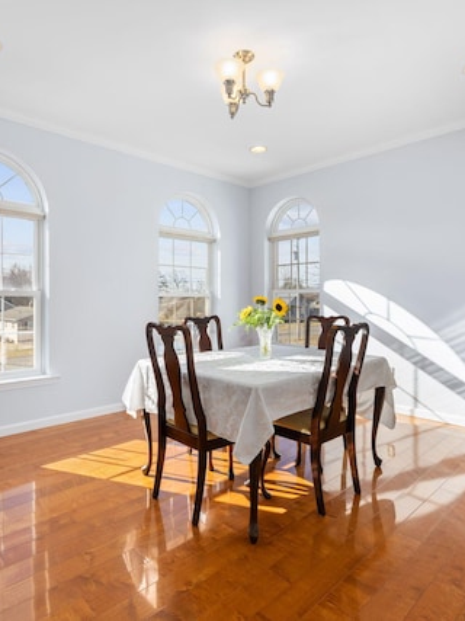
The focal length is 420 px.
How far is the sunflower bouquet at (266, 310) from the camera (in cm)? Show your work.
Edges: (239, 312), (288, 312)
Actual span ≈ 33.7 cm
Span in the image = 288 − 239 = 49 px
Depth = focal length × actual span ÷ span in the image = 420 × 33.7 ÷ 49 = 288.9 cm
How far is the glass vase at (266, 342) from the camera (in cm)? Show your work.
Edges: (265, 326), (265, 358)
Actual span ≈ 22.6 cm
Span in the image = 358 − 326 = 32 px
Depth = focal length × actual span ÷ span in the image = 420 × 22.6 ÷ 32 = 296.6 cm
